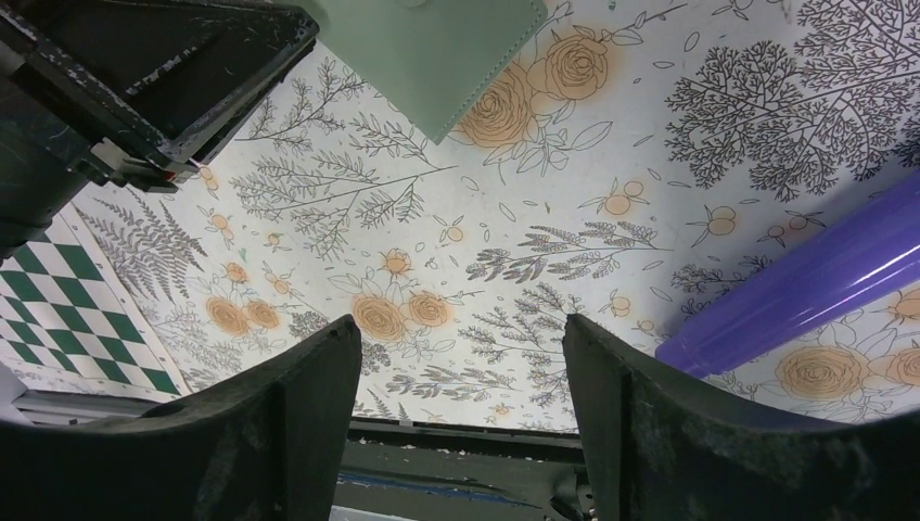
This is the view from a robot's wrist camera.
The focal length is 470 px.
**If the gripper moves 0.05 m in the direction it points, is it still short of the purple bar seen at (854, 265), or not?**
no

**What's the sideways correction so the jaws line up with the purple bar?**
right: 0.151 m

**how far forward along the approach axis is the green cover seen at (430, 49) relative to the finger tips**
about 0.118 m

**How far laterally do the gripper fingers have to travel to be aligned with the green cover?**
left: 0.014 m

